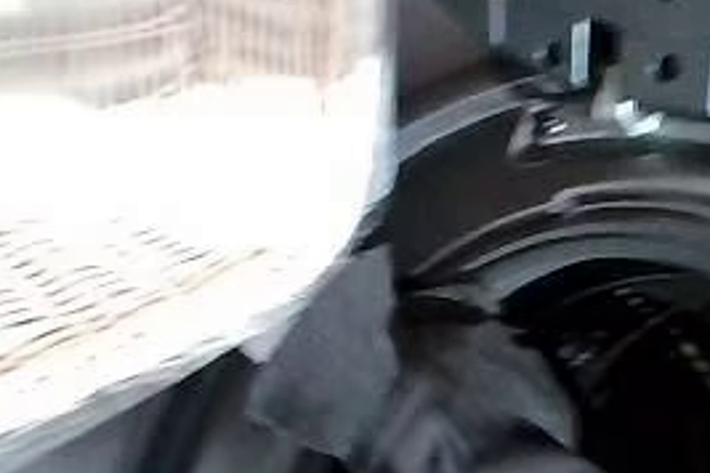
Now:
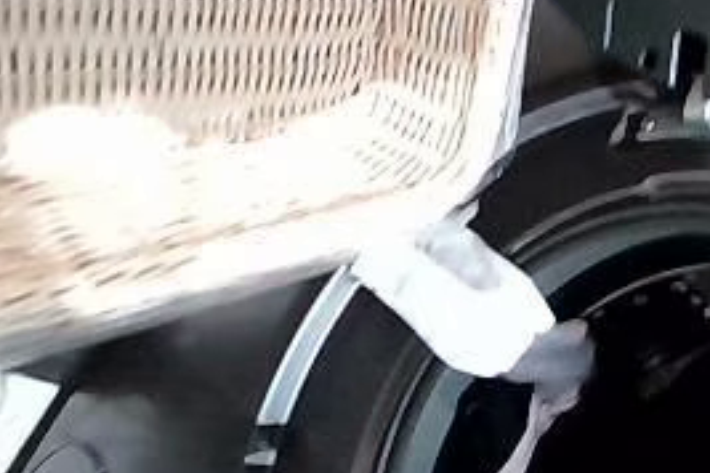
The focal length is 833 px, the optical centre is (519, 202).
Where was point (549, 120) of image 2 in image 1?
[437, 128]
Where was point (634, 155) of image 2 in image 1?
[539, 163]
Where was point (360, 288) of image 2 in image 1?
[230, 353]
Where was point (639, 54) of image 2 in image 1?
[539, 47]
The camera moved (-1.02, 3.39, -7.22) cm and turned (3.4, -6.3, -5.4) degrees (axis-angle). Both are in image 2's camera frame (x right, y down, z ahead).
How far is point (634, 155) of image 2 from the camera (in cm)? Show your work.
Same point in image 1: (539, 163)
Lens distortion: small
With the camera's turn undone = (539, 163) rotated by (-3.4, 6.3, 5.4) degrees = (632, 219)
Shift in y = 219 − 155 = 64 px
Pixels from centre = 219 − 202 = 17 px
Depth = (focal length × move down − pixels from centre × move ahead) / shift = (833 × 3.39 − 17 × (-7.22)) / 64 = (2823.87 − (-122.74)) / 64 = 2946.61 / 64 = 46.0 cm
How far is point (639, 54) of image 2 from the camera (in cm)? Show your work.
Same point in image 1: (539, 47)
Lens distortion: small
With the camera's turn undone = (539, 47) rotated by (-3.4, 6.3, 5.4) degrees = (643, 103)
Shift in y = 103 − 54 = 49 px
Pixels from centre = 103 − 202 = -99 px
Depth = (focal length × move down − pixels from centre × move ahead) / shift = (833 × 3.39 − (-99) × (-7.22)) / 49 = (2823.87 − 714.78) / 49 = 2109.09 / 49 = 43.0 cm
